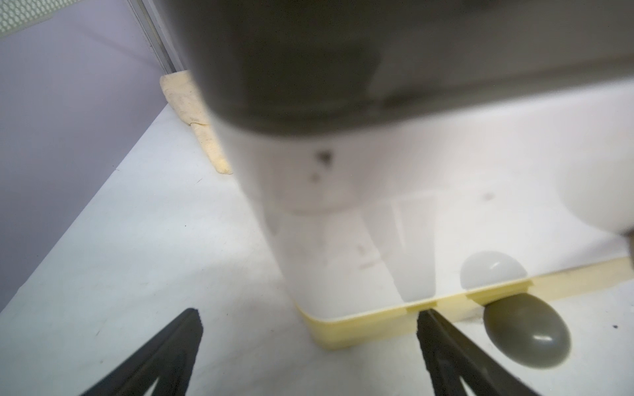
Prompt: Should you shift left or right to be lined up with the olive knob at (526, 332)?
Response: right

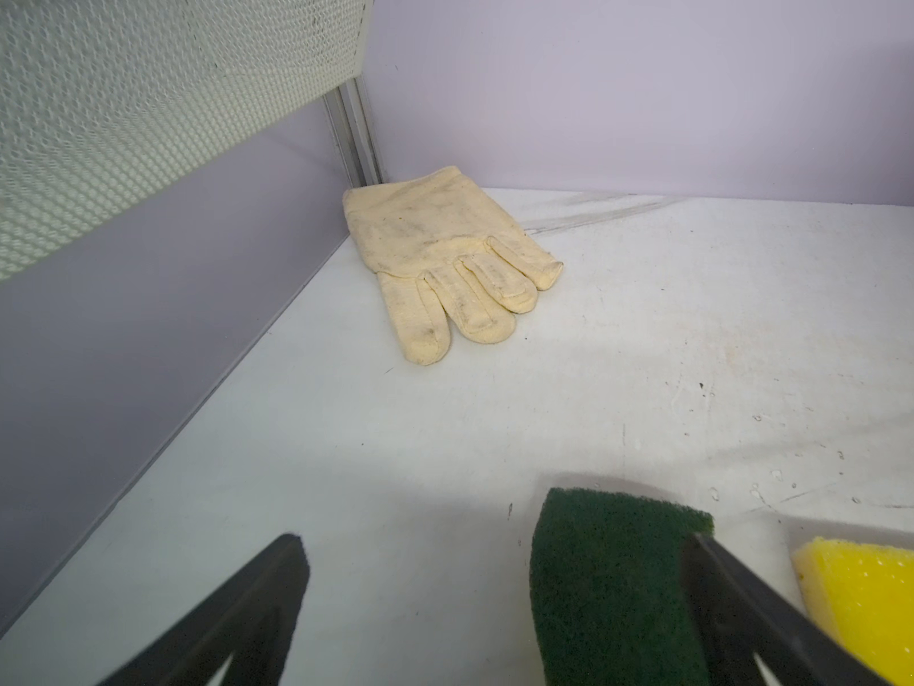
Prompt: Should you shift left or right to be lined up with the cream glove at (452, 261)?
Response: left

